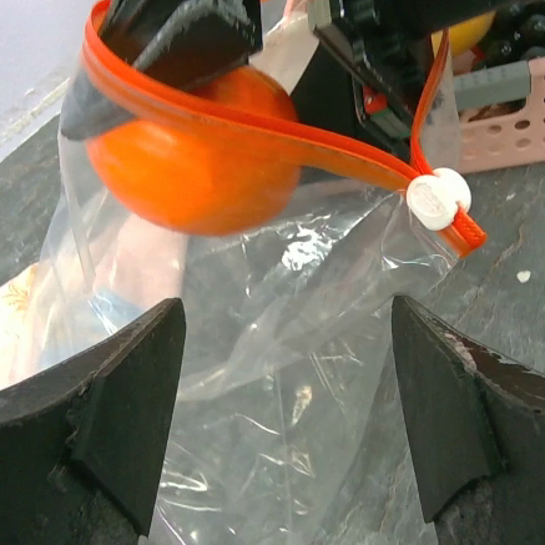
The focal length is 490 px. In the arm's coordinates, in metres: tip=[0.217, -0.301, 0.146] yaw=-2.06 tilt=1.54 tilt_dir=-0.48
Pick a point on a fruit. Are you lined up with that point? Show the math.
Fruit: pixel (193, 177)
Spot straight below the gripper: (387, 430)
Offset right in the picture ~ -0.016 m
Offset up in the picture ~ 0.030 m
Picture right, in the arm's axes = (cos(yaw), sin(yaw)) = (cos(-2.06), sin(-2.06)) = (-0.470, -0.883)
Picture up, in the arm's axes = (-sin(yaw), cos(yaw)) = (0.883, -0.470)
Move = offset right * picture right + offset up * picture up = -0.016 * (-0.470, -0.883) + 0.030 * (0.883, -0.470) = (0.034, 0.000) m
Target = tip + move = (0.217, -0.301) + (0.034, 0.000) = (0.251, -0.301) m
Distance to move = sqrt(0.034**2 + 0.000**2) = 0.034 m
Lined up (within 0.02 m)? 0.034 >= 0.02, so no
